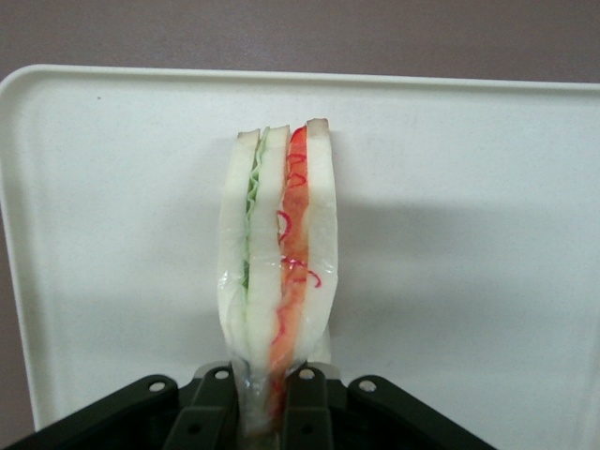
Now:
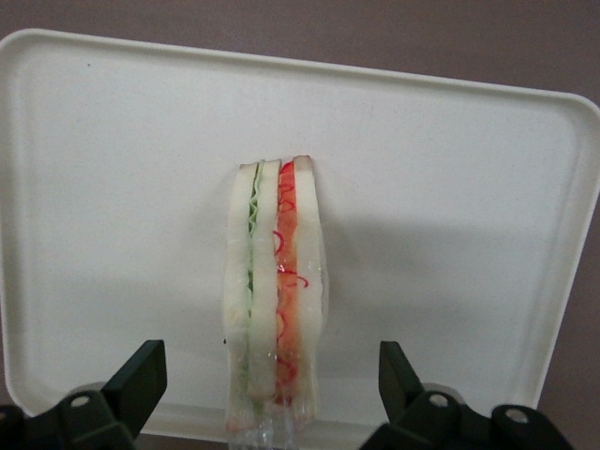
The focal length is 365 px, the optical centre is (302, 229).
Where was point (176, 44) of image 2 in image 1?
[193, 67]
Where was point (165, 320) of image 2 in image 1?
[202, 365]
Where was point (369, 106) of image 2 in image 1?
[412, 117]
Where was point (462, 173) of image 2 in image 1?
[519, 183]
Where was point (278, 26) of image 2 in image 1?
[306, 37]
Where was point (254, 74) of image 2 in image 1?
[282, 93]
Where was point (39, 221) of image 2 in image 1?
[59, 271]
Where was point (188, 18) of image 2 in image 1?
[205, 37]
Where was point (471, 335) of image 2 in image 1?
[536, 356]
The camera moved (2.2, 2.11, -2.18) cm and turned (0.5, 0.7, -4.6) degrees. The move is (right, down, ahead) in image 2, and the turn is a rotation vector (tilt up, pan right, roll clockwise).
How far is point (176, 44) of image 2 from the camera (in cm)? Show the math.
Match in image 1: (193, 67)
Lens distortion: small
With the camera's turn undone = (193, 67) rotated by (-0.5, -0.7, 4.6) degrees = (202, 62)
Shift in x = 202 - 176 = 26 px
Pixels from centre = 202 - 302 = -100 px
Depth = (focal length · move right - pixels from centre · move ahead) / shift = (365 · 2.2 - (-100) · (-2.18)) / 26 = (803 - 218) / 26 = 585 / 26 = 22.5 cm
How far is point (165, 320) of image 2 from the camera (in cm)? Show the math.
Match in image 1: (202, 365)
Lens distortion: small
With the camera's turn undone = (202, 365) rotated by (-0.5, -0.7, 4.6) degrees = (186, 360)
Shift in y = 360 - 320 = 40 px
Pixels from centre = 360 - 229 = 131 px
Depth = (focal length · move down - pixels from centre · move ahead) / shift = (365 · 2.11 - 131 · (-2.18)) / 40 = (770.15 - (-285.58)) / 40 = 1055.73 / 40 = 26.4 cm
